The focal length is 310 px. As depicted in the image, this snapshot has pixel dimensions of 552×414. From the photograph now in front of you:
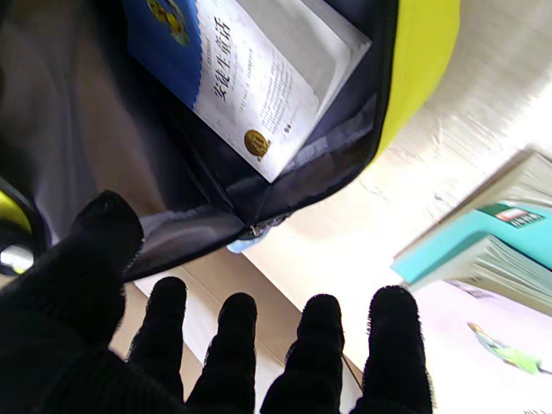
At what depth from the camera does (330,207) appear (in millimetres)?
346

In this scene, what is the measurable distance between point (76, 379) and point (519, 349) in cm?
28.2

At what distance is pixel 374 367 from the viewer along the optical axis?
0.364ft

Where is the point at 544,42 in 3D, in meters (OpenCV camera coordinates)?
(0.121, -0.075, 0.163)

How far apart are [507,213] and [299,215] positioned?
22.4cm

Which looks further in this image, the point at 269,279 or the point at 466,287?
the point at 269,279

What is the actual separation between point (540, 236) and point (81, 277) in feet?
0.752

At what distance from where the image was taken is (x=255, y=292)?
1.846 feet

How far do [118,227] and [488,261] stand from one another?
216mm

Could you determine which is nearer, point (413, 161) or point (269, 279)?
point (413, 161)

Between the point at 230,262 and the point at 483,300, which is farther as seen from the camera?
the point at 230,262

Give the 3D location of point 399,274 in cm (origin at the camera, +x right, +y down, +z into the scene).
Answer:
(11.5, 6.4, 31.9)

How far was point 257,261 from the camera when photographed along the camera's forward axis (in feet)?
1.893

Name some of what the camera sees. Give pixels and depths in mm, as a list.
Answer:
- teal book (535,235): 198 mm

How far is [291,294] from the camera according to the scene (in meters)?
0.553

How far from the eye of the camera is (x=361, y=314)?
427mm

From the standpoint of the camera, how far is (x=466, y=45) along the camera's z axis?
183 millimetres

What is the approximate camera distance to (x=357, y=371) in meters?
0.558
